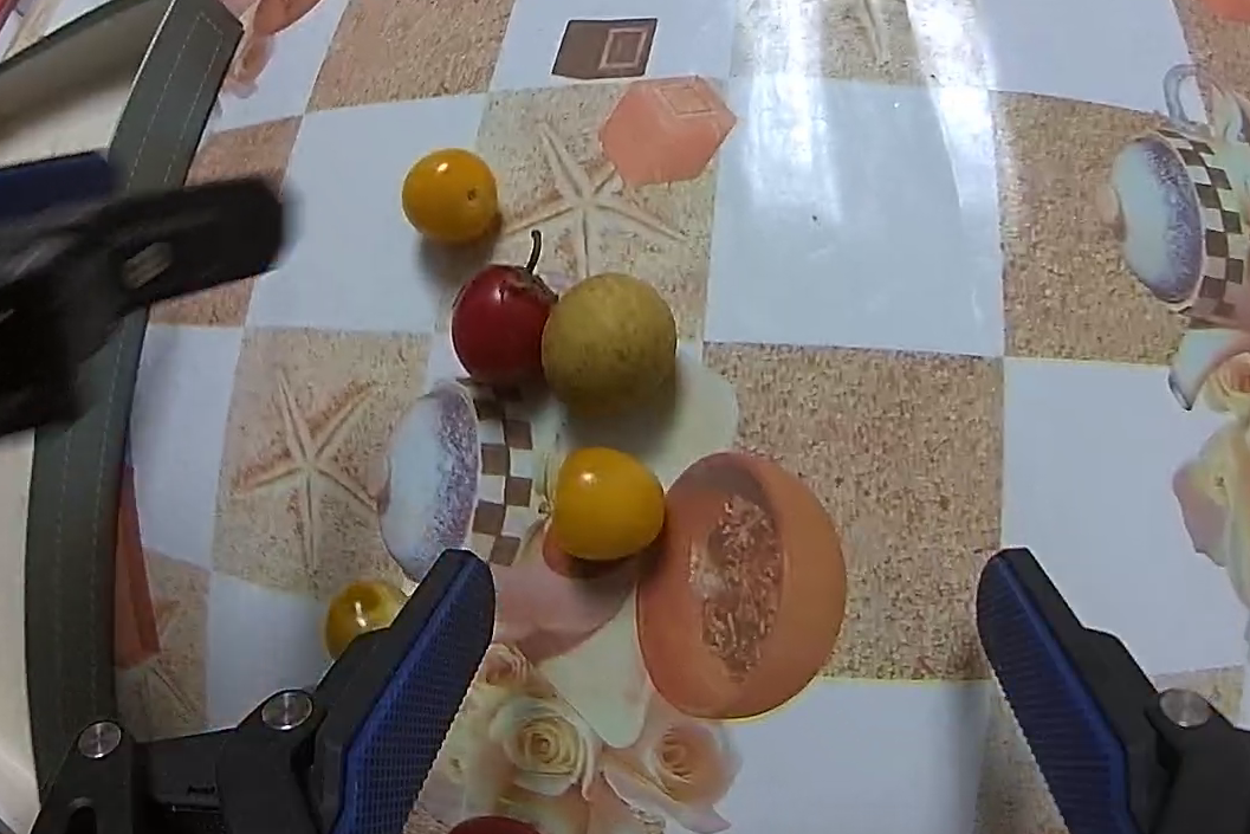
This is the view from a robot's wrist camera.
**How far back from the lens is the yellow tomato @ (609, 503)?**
0.129 m.

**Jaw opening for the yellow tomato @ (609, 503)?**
0.021 m.

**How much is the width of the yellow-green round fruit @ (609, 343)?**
0.025 m.

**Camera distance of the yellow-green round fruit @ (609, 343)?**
0.129 m.

